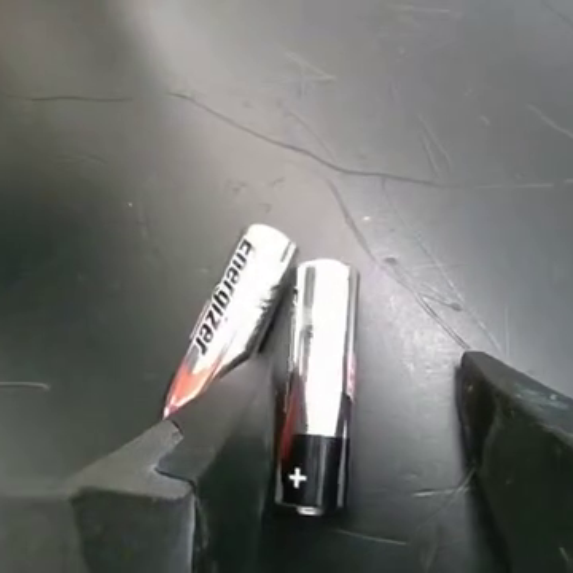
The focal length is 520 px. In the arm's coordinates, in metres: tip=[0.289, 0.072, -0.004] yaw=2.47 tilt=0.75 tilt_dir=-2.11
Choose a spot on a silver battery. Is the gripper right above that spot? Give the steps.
Silver battery: at (319, 382)
Spot straight below the gripper: (368, 379)
Offset right in the image ≈ -0.010 m
Offset up in the image ≈ -0.002 m
Image right, in the arm's axes = (cos(yaw), sin(yaw)) = (cos(2.47), sin(2.47)) = (-0.783, 0.622)
Image up, in the arm's axes = (-sin(yaw), cos(yaw)) = (-0.622, -0.783)
Move = offset right * image right + offset up * image up = -0.010 * (-0.783, 0.622) + (-0.002) * (-0.622, -0.783) = (0.009, -0.005) m
New position = tip + move = (0.289, 0.072) + (0.009, -0.005) = (0.298, 0.067) m
Distance to move = sqrt(0.009^2 + (-0.005)^2) = 0.010 m
Lined up (within 0.02 m)? 0.010 < 0.02, so yes
